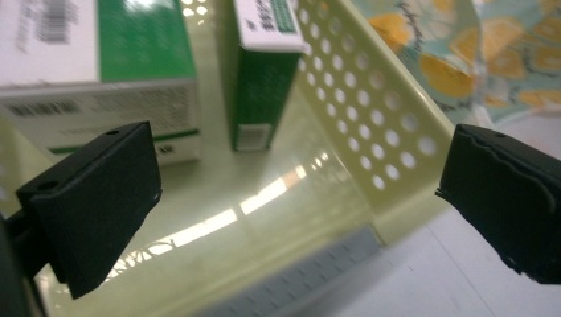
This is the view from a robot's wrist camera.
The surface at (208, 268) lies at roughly 16.3 cm from the camera.
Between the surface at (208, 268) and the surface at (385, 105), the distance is 13.6 cm.
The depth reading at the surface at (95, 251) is 6.1 cm.
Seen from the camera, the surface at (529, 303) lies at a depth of 19.1 cm.
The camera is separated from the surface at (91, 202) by 6.0 cm.
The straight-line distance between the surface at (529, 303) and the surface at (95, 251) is 25.5 cm.
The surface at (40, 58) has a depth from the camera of 11.3 cm.
